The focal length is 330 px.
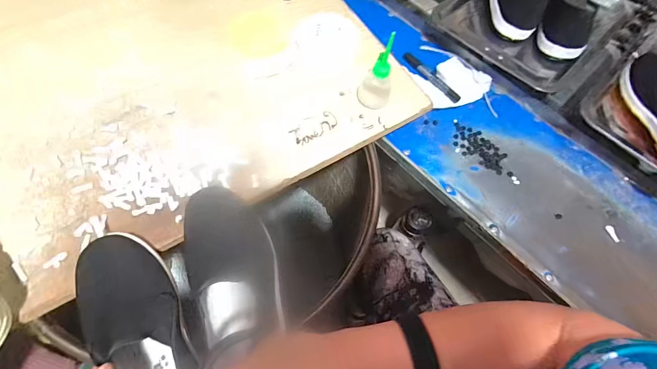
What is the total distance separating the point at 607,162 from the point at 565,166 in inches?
2.59

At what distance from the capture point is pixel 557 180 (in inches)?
20.91

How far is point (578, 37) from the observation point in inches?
22.16

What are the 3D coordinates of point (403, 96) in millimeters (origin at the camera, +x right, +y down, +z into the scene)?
(119, -139, 518)

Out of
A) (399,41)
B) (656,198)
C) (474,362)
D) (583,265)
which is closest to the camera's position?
(474,362)

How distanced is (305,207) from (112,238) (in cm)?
62.9

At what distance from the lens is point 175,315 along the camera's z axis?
329 millimetres

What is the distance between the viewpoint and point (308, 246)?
2.856 ft

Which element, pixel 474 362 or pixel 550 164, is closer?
pixel 474 362

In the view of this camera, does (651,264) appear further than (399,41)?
No

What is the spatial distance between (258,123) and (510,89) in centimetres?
44.7

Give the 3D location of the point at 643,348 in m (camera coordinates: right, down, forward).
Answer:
(0.203, 0.105, 0.210)

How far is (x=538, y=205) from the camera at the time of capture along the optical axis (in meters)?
0.50

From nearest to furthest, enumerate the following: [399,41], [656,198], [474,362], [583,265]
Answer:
1. [474,362]
2. [583,265]
3. [656,198]
4. [399,41]

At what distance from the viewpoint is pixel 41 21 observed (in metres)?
0.53

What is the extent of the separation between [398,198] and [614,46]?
2.224 ft

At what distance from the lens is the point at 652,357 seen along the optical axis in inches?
8.02

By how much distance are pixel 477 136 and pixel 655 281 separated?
0.32 metres

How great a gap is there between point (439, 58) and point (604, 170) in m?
0.34

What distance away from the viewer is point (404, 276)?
49.4 cm

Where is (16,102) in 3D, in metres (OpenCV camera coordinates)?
(-0.435, -0.115, 0.455)

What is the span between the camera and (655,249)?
19.12 inches
